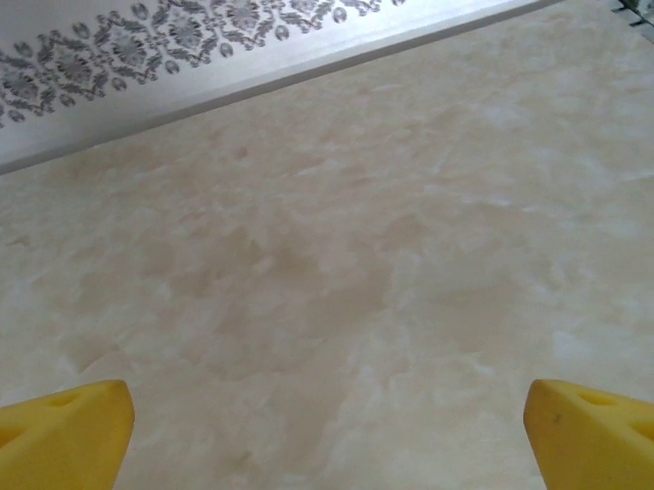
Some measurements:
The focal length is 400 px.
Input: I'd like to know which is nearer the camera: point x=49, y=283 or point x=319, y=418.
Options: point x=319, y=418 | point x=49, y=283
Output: point x=319, y=418
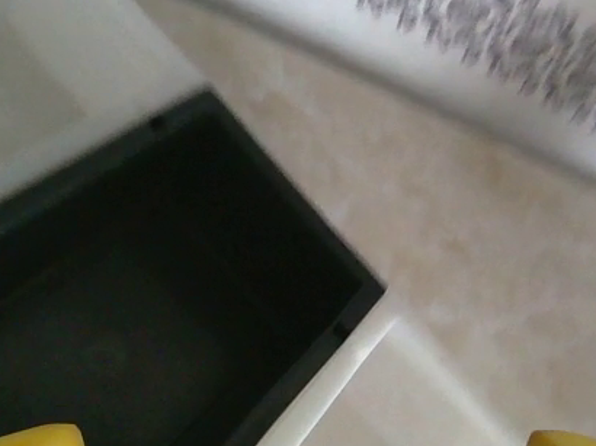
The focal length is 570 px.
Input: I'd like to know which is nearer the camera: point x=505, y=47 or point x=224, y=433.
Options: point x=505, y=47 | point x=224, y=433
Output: point x=224, y=433
